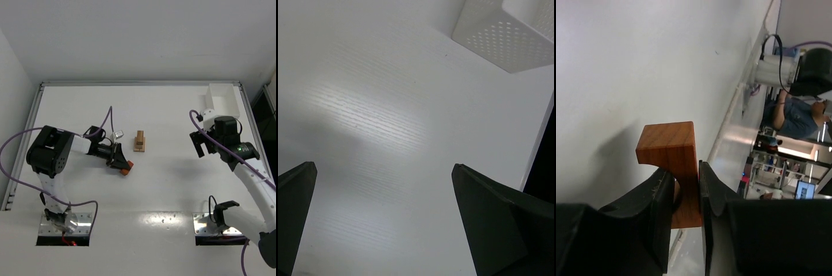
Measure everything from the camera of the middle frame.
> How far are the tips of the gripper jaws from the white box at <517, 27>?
approximately 231 millimeters
